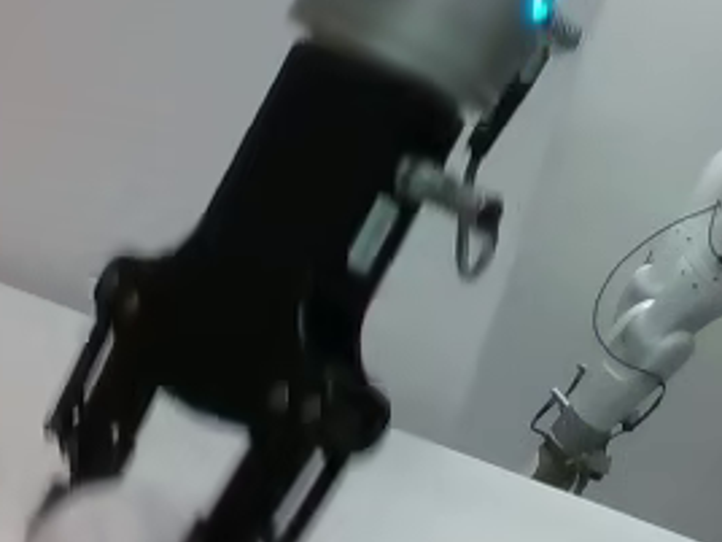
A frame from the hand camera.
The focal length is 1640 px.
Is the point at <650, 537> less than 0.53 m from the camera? No
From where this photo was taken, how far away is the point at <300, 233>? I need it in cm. It's roughly 40.3 cm from the lens.
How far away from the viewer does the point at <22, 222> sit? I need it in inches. Estimated at 35.7 in.
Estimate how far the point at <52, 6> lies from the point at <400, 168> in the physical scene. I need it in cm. The distance is about 52.5 cm.
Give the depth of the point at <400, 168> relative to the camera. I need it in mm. It's about 403 mm away.
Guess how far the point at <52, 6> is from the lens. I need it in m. Roughly 0.884 m from the viewpoint.
